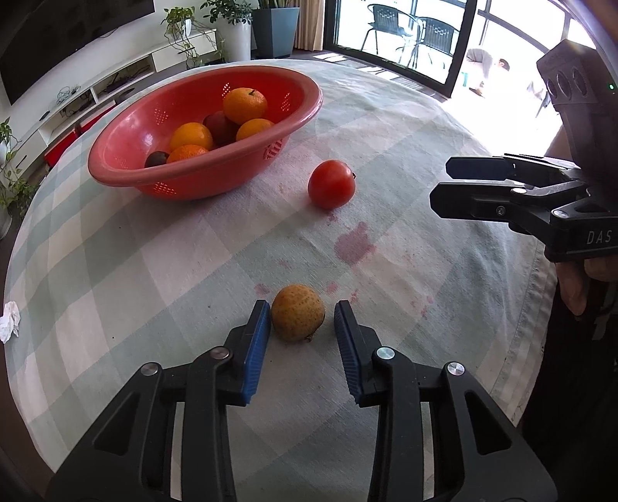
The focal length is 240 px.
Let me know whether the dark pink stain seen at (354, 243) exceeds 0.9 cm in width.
Yes
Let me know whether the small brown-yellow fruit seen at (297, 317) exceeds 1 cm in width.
Yes
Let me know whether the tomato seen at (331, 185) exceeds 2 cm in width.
Yes
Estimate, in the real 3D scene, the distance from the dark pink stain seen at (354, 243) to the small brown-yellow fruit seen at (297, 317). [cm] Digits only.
6.8
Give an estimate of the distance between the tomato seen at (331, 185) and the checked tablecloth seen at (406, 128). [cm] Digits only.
16.4
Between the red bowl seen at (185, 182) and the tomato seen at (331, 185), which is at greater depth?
tomato
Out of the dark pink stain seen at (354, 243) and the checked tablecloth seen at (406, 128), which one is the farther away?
checked tablecloth
